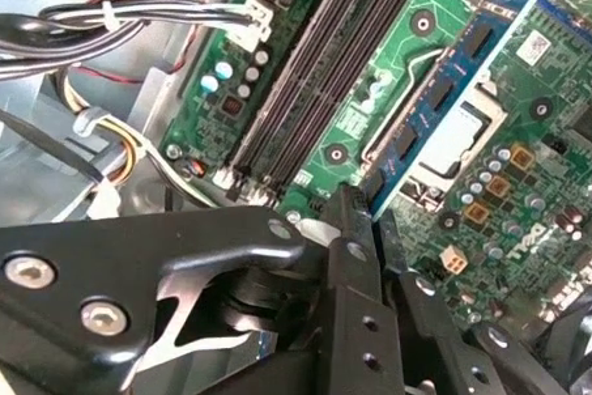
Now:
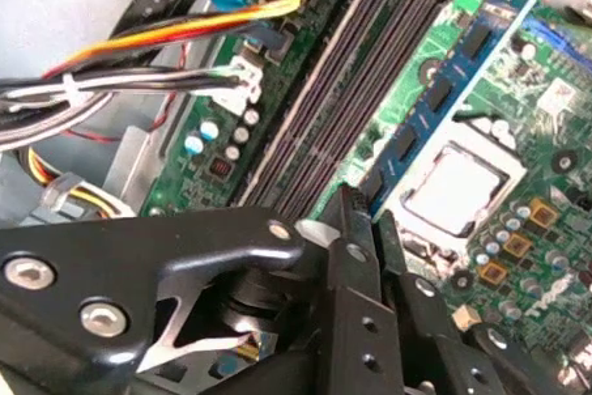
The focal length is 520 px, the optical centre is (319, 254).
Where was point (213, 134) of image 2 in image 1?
[227, 73]
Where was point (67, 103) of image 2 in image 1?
[104, 29]
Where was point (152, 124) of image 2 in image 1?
[171, 68]
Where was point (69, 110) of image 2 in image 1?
[106, 35]
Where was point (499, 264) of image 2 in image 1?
[482, 205]
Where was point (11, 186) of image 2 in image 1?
[45, 116]
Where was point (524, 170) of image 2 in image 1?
[505, 115]
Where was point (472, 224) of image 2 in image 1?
[457, 165]
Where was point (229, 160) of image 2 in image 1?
[240, 98]
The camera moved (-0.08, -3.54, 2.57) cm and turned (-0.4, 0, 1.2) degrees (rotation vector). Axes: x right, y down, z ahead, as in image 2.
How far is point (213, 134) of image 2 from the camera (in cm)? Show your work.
In image 1: (227, 73)
Lens distortion: small
Corrected for the turn = (227, 73) rotated by (0.4, 0, -1.2) degrees = (223, 71)
Shift in y = 71 − 134 = -63 px
Pixels from centre = 71 − 254 = -183 px
Depth = (focal length × move down − pixels from centre × move ahead) ÷ shift = (520 × (-3.54) − (-183) × 2.57) ÷ (-63) = (-1840.8 − (-470.31)) ÷ (-63) = -1370.49 ÷ (-63) = 21.8 cm
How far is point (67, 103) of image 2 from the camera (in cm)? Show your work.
In image 1: (104, 29)
Lens distortion: small
Corrected for the turn = (104, 29) rotated by (0.4, 0, -1.2) degrees = (99, 29)
Shift in y = 29 − 103 = -74 px
Pixels from centre = 29 − 254 = -225 px
Depth = (focal length × move down − pixels from centre × move ahead) ÷ shift = (520 × (-3.54) − (-225) × 2.57) ÷ (-74) = (-1840.8 − (-578.25)) ÷ (-74) = -1262.55 ÷ (-74) = 17.1 cm
